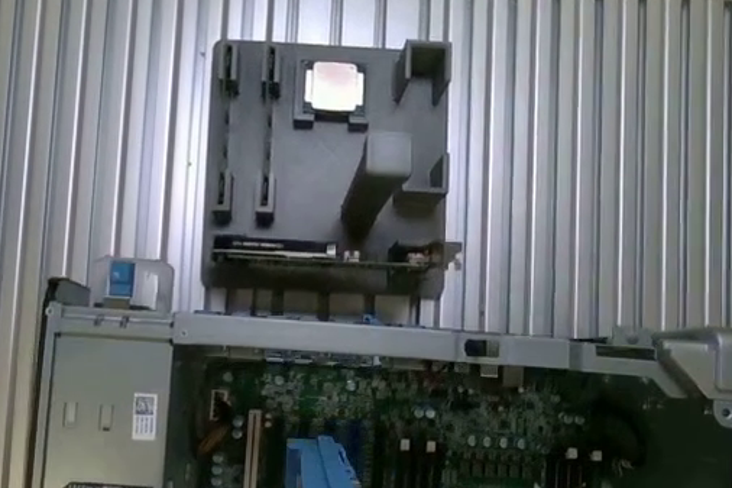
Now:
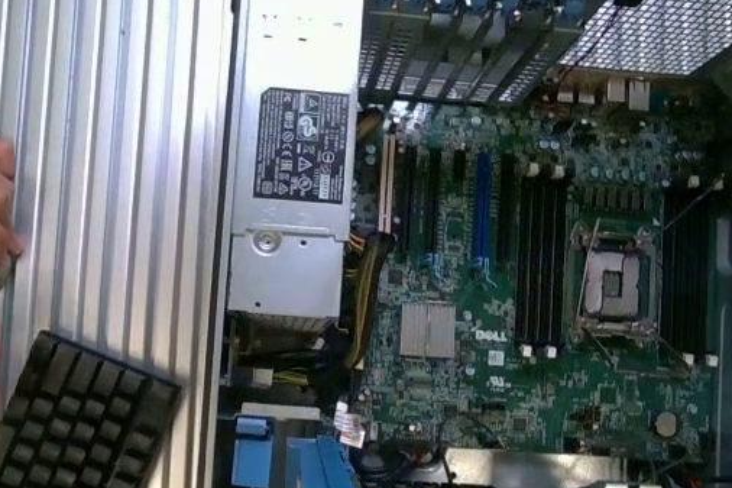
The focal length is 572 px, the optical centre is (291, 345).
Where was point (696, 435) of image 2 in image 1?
out of view
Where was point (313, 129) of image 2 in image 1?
out of view
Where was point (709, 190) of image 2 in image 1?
[588, 461]
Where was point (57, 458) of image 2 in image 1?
out of view
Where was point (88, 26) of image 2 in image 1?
out of view
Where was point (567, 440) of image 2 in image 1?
out of view
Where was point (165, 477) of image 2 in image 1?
out of view
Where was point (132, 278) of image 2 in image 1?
out of view
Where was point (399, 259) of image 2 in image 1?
out of view
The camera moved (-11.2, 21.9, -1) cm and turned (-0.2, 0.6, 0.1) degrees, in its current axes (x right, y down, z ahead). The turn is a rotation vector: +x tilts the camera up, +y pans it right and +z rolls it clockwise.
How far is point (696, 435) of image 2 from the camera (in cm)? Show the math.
Match in image 1: out of view, so can't triangulate
Depth ≈ 47.3 cm
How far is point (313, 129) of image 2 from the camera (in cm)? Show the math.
Match in image 1: out of view, so can't triangulate
Depth ≈ 31.9 cm
